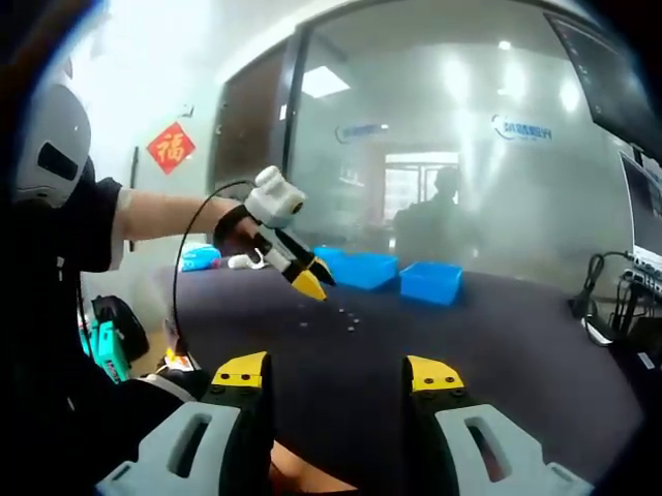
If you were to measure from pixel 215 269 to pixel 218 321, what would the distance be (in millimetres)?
364

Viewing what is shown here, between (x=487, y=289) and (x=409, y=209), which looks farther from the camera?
(x=409, y=209)

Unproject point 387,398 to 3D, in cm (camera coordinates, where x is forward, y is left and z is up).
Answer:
(16.3, -4.1, -13.0)

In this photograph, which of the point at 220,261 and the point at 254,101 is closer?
the point at 220,261

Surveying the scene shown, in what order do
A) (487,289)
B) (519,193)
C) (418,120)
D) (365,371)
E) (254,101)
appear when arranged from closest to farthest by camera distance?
(365,371) → (487,289) → (519,193) → (418,120) → (254,101)

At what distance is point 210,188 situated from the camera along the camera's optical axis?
153.3cm

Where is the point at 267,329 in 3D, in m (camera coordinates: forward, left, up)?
(0.284, 0.104, -0.106)

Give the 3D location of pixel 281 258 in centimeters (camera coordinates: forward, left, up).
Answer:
(28.0, 7.8, -0.6)

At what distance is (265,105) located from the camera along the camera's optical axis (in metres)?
1.123

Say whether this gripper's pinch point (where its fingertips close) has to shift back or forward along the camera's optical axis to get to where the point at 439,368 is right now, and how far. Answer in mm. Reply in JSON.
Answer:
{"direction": "back", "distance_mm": 42}

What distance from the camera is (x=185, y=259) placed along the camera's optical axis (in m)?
0.525

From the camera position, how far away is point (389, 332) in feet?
0.945

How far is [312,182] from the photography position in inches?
38.28

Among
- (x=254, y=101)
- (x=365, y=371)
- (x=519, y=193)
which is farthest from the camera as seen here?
(x=254, y=101)

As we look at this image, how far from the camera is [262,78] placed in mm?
1125

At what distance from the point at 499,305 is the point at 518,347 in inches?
6.82

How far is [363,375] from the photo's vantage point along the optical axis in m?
0.197

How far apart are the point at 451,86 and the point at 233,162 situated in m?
1.454

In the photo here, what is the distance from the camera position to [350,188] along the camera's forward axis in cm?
87.4

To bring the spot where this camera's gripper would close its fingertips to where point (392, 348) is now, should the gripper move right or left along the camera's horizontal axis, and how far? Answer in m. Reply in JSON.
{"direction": "right", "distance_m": 0.052}

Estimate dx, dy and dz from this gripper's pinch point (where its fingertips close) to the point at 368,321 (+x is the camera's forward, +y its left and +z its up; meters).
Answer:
(0.194, -0.031, -0.048)

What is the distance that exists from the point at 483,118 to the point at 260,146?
1207mm

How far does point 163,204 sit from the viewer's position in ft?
0.801

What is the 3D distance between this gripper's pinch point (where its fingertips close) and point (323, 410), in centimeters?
8.2

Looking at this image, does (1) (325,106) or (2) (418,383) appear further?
(1) (325,106)

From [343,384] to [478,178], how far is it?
2.369 ft

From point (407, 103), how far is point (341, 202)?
1.637 feet
